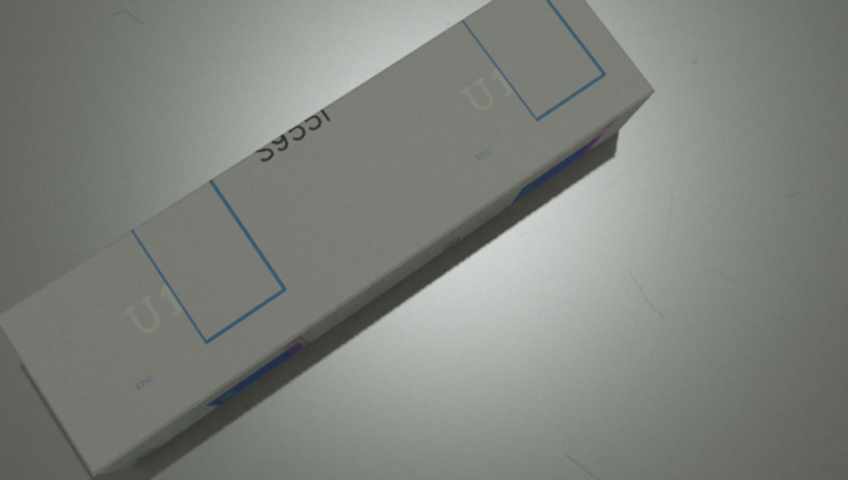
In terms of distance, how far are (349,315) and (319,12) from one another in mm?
102

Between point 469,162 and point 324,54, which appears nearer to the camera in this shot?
point 469,162

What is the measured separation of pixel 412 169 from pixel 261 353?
0.065 meters

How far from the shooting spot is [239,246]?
22.7 cm

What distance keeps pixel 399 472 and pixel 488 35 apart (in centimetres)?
13.3

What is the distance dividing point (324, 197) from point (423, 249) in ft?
0.101

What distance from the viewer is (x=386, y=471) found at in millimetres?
254

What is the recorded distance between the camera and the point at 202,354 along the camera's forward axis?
8.70 inches

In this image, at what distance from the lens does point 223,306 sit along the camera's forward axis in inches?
8.81

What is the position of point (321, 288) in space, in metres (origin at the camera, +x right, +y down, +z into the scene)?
(-0.028, 0.013, 0.226)

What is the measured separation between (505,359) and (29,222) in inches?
6.07

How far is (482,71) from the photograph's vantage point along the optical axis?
0.241 m

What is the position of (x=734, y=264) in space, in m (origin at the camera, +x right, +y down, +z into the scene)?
(0.101, 0.008, 0.273)

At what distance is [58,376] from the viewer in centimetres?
21.8

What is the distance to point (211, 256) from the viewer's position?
226 mm

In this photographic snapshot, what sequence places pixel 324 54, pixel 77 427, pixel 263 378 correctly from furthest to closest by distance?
1. pixel 324 54
2. pixel 263 378
3. pixel 77 427

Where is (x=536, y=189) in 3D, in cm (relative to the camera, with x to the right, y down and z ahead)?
(3.7, -1.6, 27.3)

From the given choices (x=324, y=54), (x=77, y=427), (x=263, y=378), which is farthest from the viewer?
(x=324, y=54)

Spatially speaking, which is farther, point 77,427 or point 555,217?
point 555,217

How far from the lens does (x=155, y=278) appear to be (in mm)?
224

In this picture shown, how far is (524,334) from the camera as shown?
0.866ft

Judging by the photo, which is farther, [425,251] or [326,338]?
[326,338]

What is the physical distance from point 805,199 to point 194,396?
0.203m
